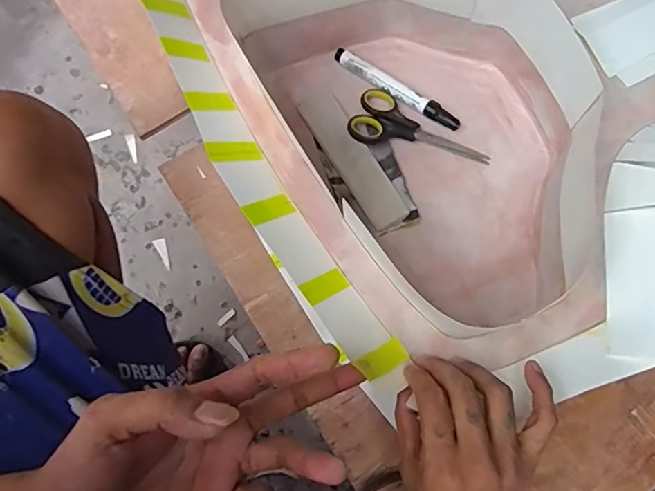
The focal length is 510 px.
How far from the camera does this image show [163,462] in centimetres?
29.1

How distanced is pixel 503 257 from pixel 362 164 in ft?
0.515

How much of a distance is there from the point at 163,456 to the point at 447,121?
14.60 inches

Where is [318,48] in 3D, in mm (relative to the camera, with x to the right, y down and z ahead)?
(-6, -197, 517)

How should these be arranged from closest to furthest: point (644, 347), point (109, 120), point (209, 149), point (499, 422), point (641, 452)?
1. point (499, 422)
2. point (644, 347)
3. point (209, 149)
4. point (641, 452)
5. point (109, 120)

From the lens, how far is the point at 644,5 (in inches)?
16.35

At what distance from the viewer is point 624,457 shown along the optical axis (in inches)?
17.35

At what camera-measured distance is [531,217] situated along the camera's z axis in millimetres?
458

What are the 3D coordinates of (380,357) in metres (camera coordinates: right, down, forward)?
(0.037, 0.076, 0.338)

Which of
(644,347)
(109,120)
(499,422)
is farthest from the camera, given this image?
(109,120)

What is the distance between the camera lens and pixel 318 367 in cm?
28.3

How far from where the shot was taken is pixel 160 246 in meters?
0.822

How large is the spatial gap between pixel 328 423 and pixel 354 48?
377mm

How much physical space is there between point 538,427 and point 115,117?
823 mm

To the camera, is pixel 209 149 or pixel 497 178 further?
pixel 497 178

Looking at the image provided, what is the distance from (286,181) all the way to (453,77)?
0.732 ft

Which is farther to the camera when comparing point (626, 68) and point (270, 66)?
point (270, 66)

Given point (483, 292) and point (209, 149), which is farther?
point (483, 292)

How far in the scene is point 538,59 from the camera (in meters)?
0.424

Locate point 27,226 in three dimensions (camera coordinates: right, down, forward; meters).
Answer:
(-0.223, -0.014, 0.422)

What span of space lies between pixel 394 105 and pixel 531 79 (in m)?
0.132

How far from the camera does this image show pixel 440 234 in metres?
0.466

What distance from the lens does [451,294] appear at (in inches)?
17.81
